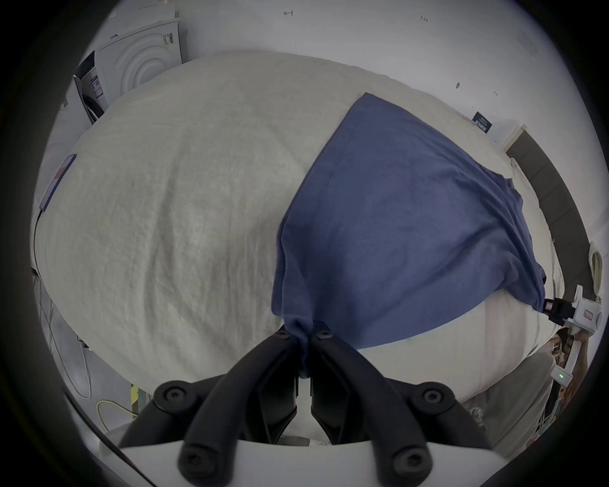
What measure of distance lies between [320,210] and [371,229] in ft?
0.164

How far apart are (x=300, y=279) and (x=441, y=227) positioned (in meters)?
0.174

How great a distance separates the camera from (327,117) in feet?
0.714

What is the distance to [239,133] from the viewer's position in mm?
181

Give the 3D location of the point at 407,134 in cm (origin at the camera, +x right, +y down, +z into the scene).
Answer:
(17.8, -19.1, 24.2)

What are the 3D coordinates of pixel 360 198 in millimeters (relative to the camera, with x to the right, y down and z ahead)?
(55, -46, 170)

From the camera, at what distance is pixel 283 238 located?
13.9 cm

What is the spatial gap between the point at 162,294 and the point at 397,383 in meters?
0.158

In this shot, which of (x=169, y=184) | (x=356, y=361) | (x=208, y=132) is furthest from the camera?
(x=208, y=132)

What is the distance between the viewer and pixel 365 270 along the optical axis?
0.141m

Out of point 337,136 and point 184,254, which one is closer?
point 184,254

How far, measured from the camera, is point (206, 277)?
119 millimetres

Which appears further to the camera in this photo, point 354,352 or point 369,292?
point 369,292

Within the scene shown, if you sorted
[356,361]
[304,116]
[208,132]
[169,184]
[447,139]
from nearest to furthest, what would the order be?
[356,361] < [169,184] < [208,132] < [304,116] < [447,139]

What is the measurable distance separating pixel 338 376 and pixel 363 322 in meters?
0.076

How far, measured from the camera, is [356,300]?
13.2 centimetres

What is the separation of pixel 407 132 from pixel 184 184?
1.127ft

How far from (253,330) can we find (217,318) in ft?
0.089

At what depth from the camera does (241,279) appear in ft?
0.403

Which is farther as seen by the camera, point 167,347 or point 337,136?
point 337,136

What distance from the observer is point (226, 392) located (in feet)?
0.144

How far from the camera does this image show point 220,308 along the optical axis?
0.113m

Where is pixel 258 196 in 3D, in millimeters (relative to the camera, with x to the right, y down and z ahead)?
(-41, -41, 149)
